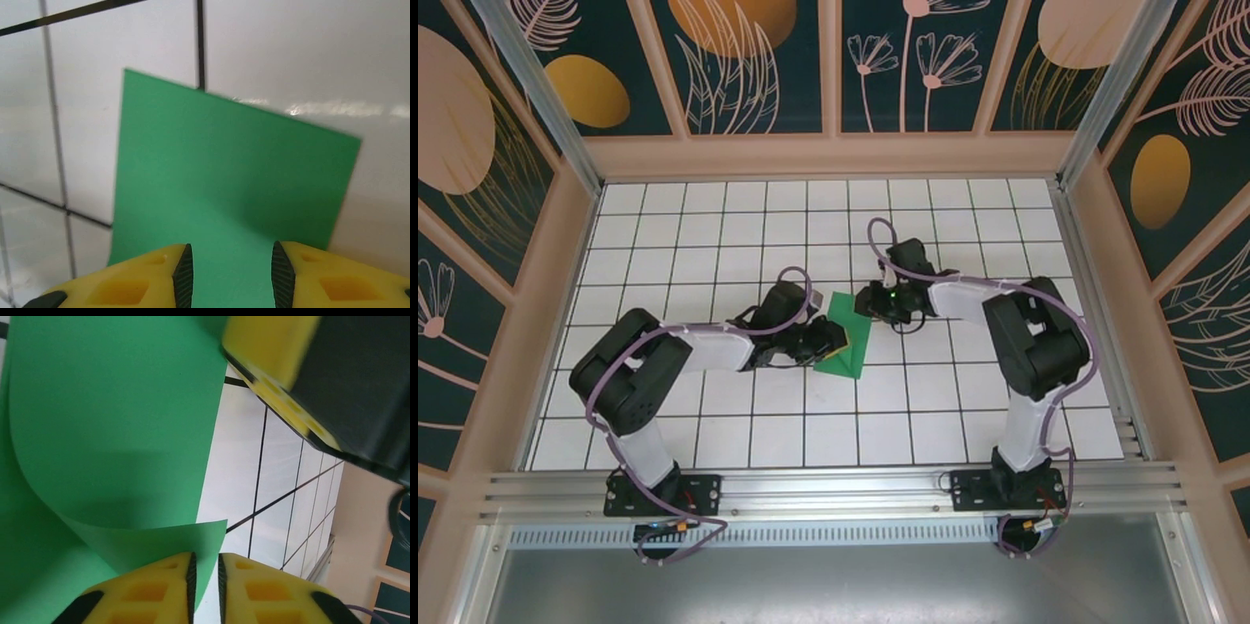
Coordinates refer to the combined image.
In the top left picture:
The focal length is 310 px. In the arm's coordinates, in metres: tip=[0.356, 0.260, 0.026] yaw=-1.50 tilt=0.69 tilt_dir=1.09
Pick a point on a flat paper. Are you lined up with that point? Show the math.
Flat paper: pixel (234, 164)
Spot straight below the gripper: (256, 242)
Offset right in the image ≈ -0.007 m
Offset up in the image ≈ 0.026 m
Image right, in the arm's axes = (cos(yaw), sin(yaw)) = (cos(-1.50), sin(-1.50)) = (0.071, -0.997)
Image up, in the arm's axes = (-sin(yaw), cos(yaw)) = (0.997, 0.071)
Move = offset right * image right + offset up * image up = -0.007 * (0.071, -0.997) + 0.026 * (0.997, 0.071) = (0.025, 0.009) m
New position = tip + move = (0.356, 0.260) + (0.025, 0.009) = (0.381, 0.269) m
Length of the move = sqrt(0.025^2 + 0.009^2) = 0.027 m
Lined up (within 0.02 m)? 0.027 >= 0.02, so no
